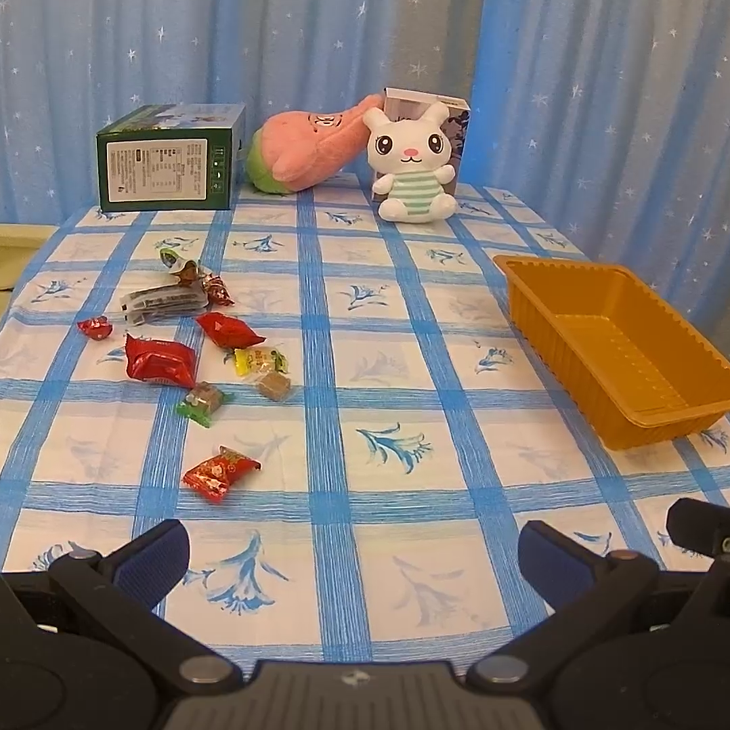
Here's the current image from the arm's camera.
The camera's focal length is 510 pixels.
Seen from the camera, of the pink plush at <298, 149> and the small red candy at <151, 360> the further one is the pink plush.
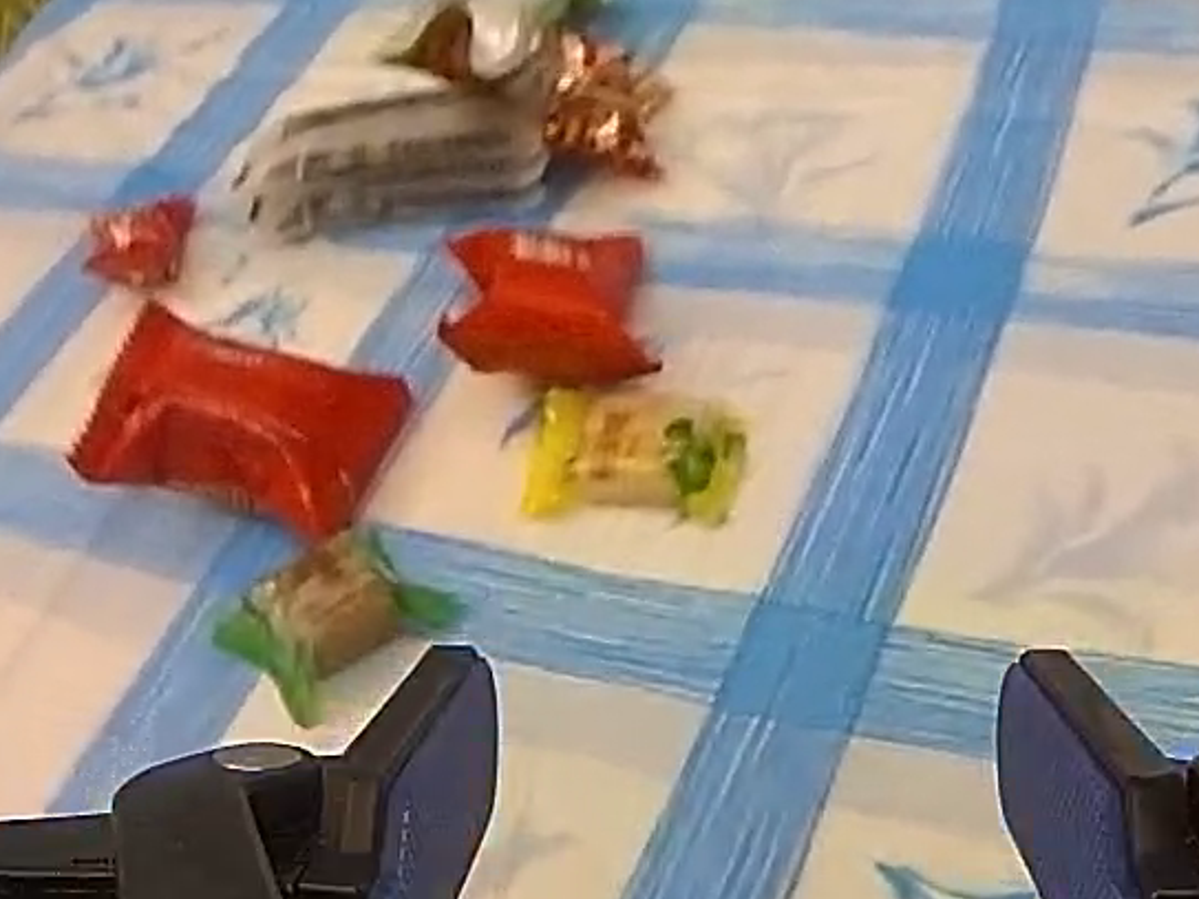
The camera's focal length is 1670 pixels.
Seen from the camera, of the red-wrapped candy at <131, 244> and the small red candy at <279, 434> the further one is the red-wrapped candy.
